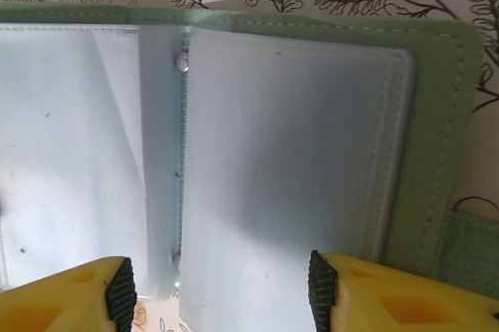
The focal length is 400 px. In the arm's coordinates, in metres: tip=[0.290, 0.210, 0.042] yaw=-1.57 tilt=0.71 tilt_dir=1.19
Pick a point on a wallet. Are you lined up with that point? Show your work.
Wallet: pixel (212, 145)
Spot straight below the gripper: (255, 248)
Offset right in the picture: about -0.013 m
Offset up in the picture: about 0.026 m
Picture right, in the arm's axes = (cos(yaw), sin(yaw)) = (cos(-1.57), sin(-1.57)) = (0.001, -1.000)
Picture up, in the arm's axes = (-sin(yaw), cos(yaw)) = (1.000, 0.001)
Move = offset right * picture right + offset up * picture up = -0.013 * (0.001, -1.000) + 0.026 * (1.000, 0.001) = (0.026, 0.013) m
Goal = tip + move = (0.290, 0.210) + (0.026, 0.013) = (0.316, 0.223) m
Distance to move = sqrt(0.026^2 + 0.013^2) = 0.029 m
Lined up (within 0.02 m)? 0.029 >= 0.02, so no
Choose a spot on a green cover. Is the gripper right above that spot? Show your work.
Green cover: pixel (446, 47)
Spot straight below the gripper: (255, 248)
Offset right in the picture: about 0.039 m
Offset up in the picture: about 0.052 m
Picture right, in the arm's axes = (cos(yaw), sin(yaw)) = (cos(-1.57), sin(-1.57)) = (0.001, -1.000)
Picture up, in the arm's axes = (-sin(yaw), cos(yaw)) = (1.000, 0.001)
Move = offset right * picture right + offset up * picture up = 0.039 * (0.001, -1.000) + 0.052 * (1.000, 0.001) = (0.052, -0.039) m
Goal = tip + move = (0.290, 0.210) + (0.052, -0.039) = (0.342, 0.171) m
Distance to move = sqrt(0.052^2 + (-0.039)^2) = 0.065 m
Lined up (within 0.02 m)? 0.065 >= 0.02, so no
